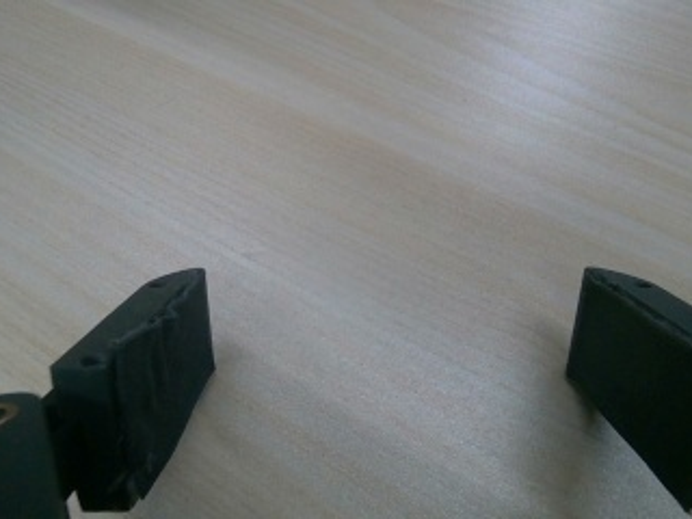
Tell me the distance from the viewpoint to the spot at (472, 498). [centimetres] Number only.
9.0
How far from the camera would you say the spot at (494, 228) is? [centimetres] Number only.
12.0
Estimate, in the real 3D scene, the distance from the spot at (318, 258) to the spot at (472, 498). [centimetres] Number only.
6.2
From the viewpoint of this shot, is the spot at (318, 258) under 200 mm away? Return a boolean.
true
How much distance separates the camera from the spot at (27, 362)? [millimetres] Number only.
104
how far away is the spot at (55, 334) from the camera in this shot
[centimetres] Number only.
10.7
